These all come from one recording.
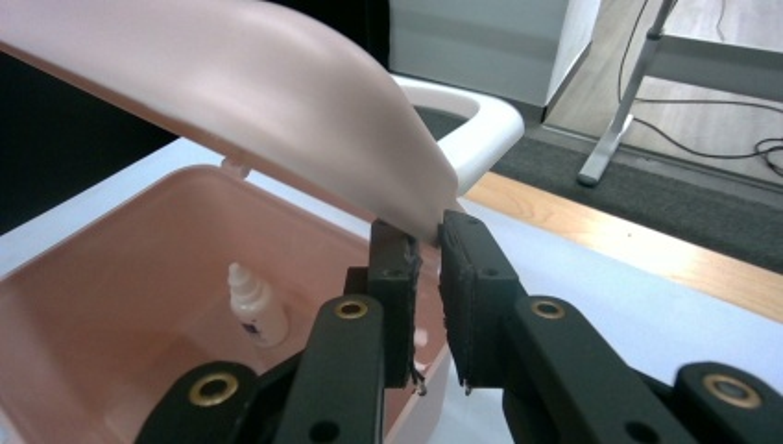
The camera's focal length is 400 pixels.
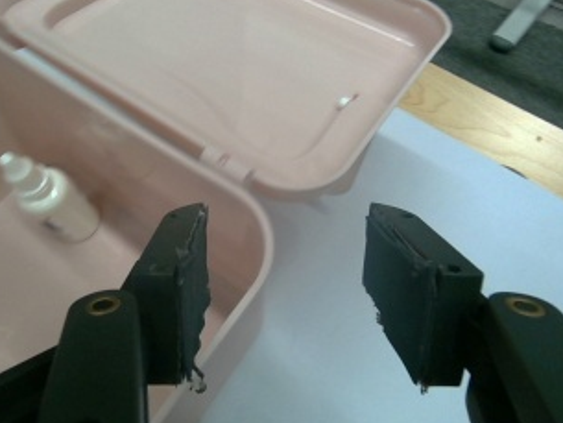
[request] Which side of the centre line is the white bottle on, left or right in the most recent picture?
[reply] left
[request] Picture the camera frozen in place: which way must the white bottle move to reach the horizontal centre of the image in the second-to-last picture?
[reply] right
